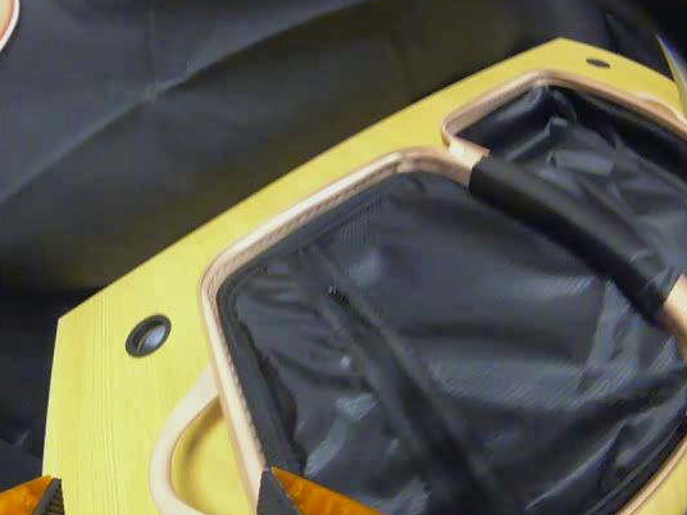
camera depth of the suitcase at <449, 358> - 8.7 inches
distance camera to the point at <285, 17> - 15.8 inches
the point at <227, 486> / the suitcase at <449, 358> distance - 6.2 inches
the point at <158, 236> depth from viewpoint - 17.9 inches
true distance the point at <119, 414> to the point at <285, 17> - 19.6 inches
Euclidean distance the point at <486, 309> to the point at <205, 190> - 13.8 inches
